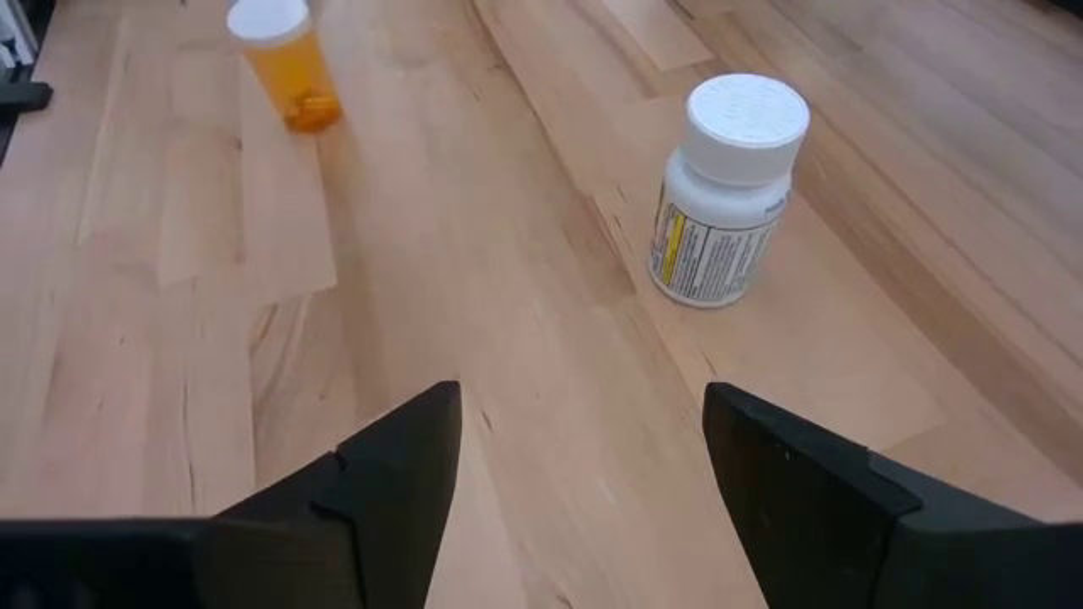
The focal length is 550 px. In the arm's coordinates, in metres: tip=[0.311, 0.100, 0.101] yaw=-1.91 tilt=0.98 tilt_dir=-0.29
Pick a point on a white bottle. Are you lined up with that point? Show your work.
White bottle: at (725, 192)
Going straight down, the gripper lands at: (591, 541)
Gap right in the picture ≈ 0.055 m
Gap up in the picture ≈ 0.108 m
Picture right, in the arm's axes = (cos(yaw), sin(yaw)) = (cos(-1.91), sin(-1.91)) = (-0.333, -0.943)
Picture up, in the arm's axes = (-sin(yaw), cos(yaw)) = (0.943, -0.333)
Move = gap right · picture right + gap up · picture up = 0.055 · (-0.333, -0.943) + 0.108 · (0.943, -0.333) = (0.084, -0.088) m
Goal = tip + move = (0.311, 0.100) + (0.084, -0.088) = (0.395, 0.012) m
Distance to move = √(0.084² + (-0.088)²) = 0.122 m
Lined up (within 0.02 m)? 0.122 ≥ 0.02, so no
